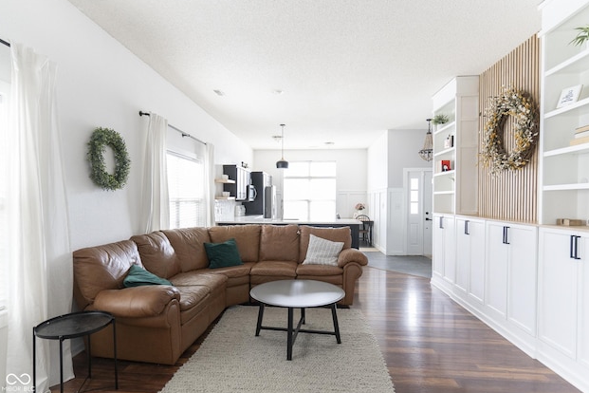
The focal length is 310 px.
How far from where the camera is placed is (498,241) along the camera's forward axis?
3.22 meters

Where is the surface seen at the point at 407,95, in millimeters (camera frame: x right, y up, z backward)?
(1811, 1621, -4889)

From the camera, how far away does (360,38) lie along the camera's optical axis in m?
3.11

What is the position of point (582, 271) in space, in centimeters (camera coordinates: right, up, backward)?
(209, -54, -220)

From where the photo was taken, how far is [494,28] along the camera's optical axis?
2.96 metres

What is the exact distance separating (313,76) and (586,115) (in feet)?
9.37

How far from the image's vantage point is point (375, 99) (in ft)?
16.6

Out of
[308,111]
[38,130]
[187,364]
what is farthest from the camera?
[308,111]

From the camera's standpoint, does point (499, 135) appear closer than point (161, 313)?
No

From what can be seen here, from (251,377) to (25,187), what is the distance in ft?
6.88

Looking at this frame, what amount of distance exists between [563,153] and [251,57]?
3.20 metres

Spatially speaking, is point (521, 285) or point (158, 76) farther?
point (158, 76)

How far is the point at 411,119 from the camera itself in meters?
6.43

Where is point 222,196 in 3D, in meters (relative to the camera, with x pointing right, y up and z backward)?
(-1.47, -0.01, -6.24)

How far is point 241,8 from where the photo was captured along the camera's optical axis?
104 inches

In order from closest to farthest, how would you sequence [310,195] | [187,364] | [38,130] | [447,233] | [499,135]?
[38,130] → [187,364] → [499,135] → [447,233] → [310,195]

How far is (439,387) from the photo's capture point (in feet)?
7.35

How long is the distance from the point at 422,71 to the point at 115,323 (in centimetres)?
430

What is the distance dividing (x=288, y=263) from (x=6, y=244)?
118 inches

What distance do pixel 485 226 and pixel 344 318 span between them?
1.91 meters

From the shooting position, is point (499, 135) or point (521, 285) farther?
point (499, 135)

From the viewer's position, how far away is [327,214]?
10.1 meters

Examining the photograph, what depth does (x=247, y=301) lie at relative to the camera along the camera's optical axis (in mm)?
4043
